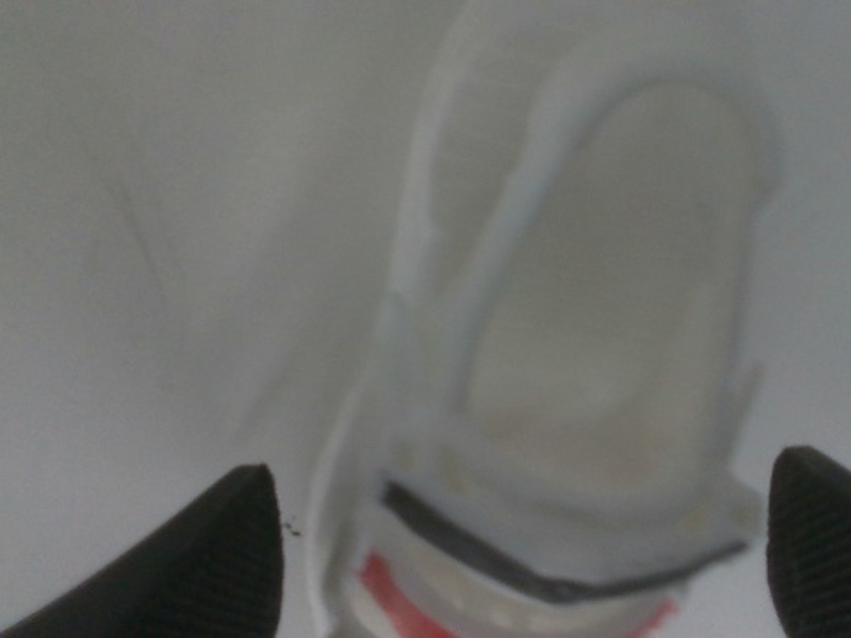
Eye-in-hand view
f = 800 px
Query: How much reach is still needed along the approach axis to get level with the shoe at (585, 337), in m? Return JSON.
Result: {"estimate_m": 0.029}
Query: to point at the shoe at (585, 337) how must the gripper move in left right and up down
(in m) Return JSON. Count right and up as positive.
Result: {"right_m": 0.009, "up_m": 0.016}
